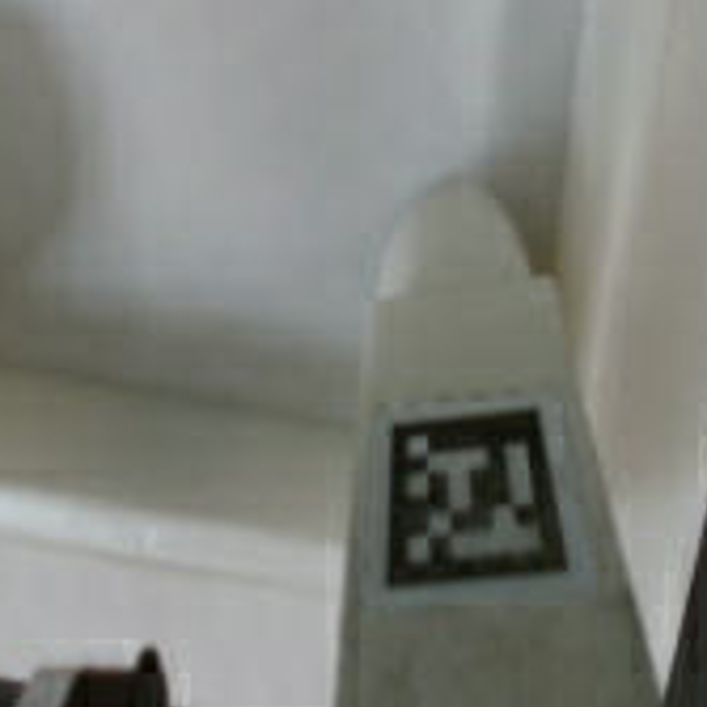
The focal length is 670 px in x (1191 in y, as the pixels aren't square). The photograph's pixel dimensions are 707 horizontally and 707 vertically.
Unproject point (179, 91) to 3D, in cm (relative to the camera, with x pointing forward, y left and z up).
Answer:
(13.5, 3.4, 2.9)

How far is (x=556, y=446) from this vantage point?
86 mm

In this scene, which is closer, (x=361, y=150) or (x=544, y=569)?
(x=544, y=569)

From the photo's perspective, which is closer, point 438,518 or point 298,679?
point 438,518

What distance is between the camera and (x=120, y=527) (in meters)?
0.133

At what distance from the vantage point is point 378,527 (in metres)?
0.083

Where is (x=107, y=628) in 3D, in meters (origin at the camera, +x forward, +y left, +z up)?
(0.136, 0.048, -0.031)

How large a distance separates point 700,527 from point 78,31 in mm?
130

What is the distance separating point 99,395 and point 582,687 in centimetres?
11.6

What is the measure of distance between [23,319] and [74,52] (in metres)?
0.037

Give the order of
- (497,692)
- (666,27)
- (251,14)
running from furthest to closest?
1. (251,14)
2. (666,27)
3. (497,692)

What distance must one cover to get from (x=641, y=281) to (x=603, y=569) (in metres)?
0.047

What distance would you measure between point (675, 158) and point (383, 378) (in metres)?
0.052

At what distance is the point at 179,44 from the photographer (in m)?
0.133

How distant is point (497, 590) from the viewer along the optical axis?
75 millimetres

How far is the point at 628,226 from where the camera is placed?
0.109m

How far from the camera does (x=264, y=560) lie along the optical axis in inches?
5.24

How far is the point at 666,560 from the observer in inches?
4.88

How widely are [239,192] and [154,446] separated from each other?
35 mm

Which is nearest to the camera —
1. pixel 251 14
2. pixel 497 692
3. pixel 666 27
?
pixel 497 692

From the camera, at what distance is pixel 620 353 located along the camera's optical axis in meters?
0.114

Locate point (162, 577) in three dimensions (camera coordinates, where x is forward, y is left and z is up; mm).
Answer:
(134, 37, -25)

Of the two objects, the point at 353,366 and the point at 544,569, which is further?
the point at 353,366
